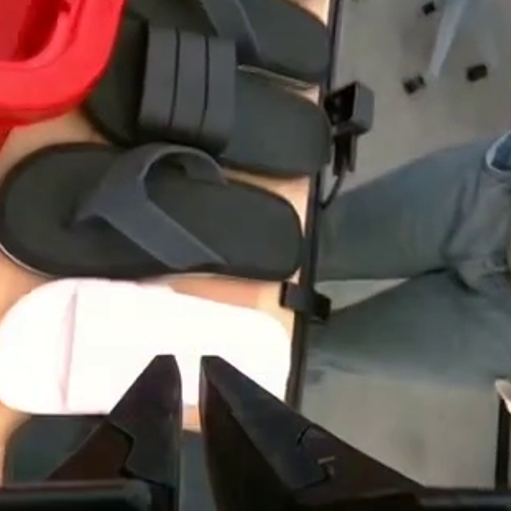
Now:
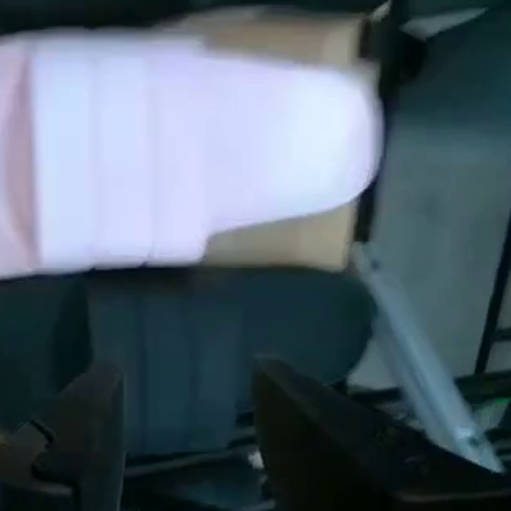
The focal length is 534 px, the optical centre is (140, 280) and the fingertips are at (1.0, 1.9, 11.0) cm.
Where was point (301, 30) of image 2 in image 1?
[241, 287]
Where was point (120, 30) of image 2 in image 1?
[129, 280]
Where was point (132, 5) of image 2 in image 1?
[136, 268]
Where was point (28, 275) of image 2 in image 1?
[60, 414]
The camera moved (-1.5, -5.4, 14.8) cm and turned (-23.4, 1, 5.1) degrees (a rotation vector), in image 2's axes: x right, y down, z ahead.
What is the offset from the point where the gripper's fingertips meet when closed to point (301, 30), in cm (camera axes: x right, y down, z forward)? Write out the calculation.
Match in image 1: (241, 287)
Lens distortion: small
With the camera's turn undone = (241, 287) rotated by (23.4, -1, -5.1) degrees = (229, 48)
Shift in x = 229 - 301 = -72 px
Pixels from centre = 229 - 140 = 89 px
Depth = (focal length × move right - pixels from centre × move ahead) / shift = (534 × (-1.5) - 89 × 14.8) / (-72) = (-801 - 1317.2) / (-72) = -2118.2 / (-72) = 29.4 cm
Right of the camera = (x - centre x) × depth / focal length = (301 - 140) × 29.4 / 534 = 8.9 cm
Down from the camera = (y - centre y) × depth / focal length = (30 - 280) × 29.4 / 534 = -13.8 cm
From the fingertips = (right, down, depth) - fingertips = (8.9, -13.8, 29.4) - (1.0, 1.9, 11.0) = (7.9, -15.7, 18.4) cm
Would the fingertips close on that exact spot? no
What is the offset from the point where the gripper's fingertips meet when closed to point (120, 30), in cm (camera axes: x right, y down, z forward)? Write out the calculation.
Match in image 1: (129, 280)
Lens distortion: small, but there's too little parallax to triangulate reliably
Depth ≈ 23.9 cm
Right of the camera = (x - centre x) × depth / focal length = (120 - 140) × 23.9 / 534 = -0.9 cm
Down from the camera = (y - centre y) × depth / focal length = (30 - 280) × 23.9 / 534 = -11.2 cm
From the fingertips = (right, down, depth) - fingertips = (-0.9, -11.2, 23.9) - (1.0, 1.9, 11.0) = (-1.9, -13.1, 12.9) cm
Would the fingertips close on that exact spot? no
